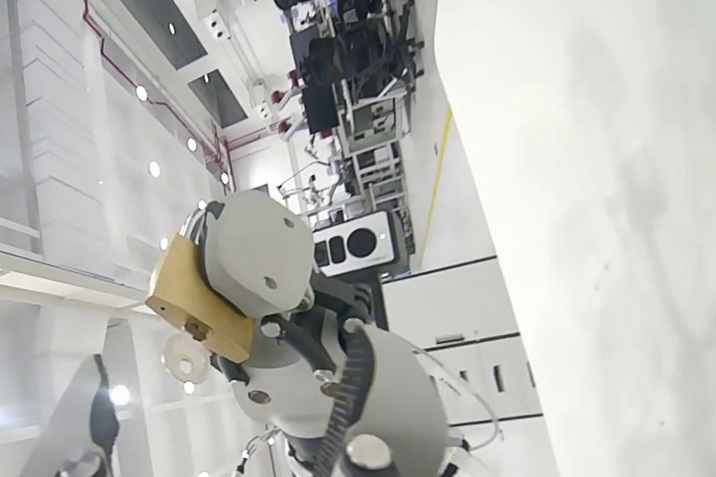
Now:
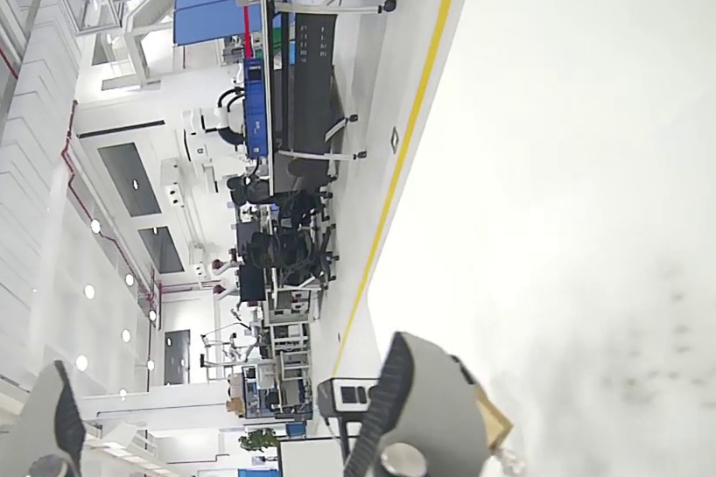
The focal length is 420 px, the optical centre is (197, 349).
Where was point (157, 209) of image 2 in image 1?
[202, 51]
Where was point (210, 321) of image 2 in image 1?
[285, 168]
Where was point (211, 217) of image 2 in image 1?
[264, 40]
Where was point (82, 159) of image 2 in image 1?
[107, 17]
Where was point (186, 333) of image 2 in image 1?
[264, 189]
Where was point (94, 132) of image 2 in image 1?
out of view
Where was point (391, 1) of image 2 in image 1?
out of view
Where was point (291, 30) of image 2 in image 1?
out of view
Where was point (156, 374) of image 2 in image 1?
hidden
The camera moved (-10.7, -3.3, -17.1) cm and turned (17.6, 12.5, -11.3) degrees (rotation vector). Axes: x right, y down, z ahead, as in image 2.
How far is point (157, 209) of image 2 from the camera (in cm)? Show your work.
In image 1: (202, 51)
Lens distortion: small
Corrected for the turn = (202, 51) rotated by (-17.6, -12.5, 11.3) degrees = (154, 210)
Disparity in x = 154 - 157 = -3 px, too small to triangulate
Depth ≈ 774.7 cm
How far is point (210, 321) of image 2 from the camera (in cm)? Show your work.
In image 1: (285, 168)
Lens distortion: small
Corrected for the turn = (285, 168) rotated by (-17.6, -12.5, 11.3) degrees = (207, 319)
Disparity in x = 207 - 210 = -3 px, too small to triangulate
Depth ≈ 791.5 cm
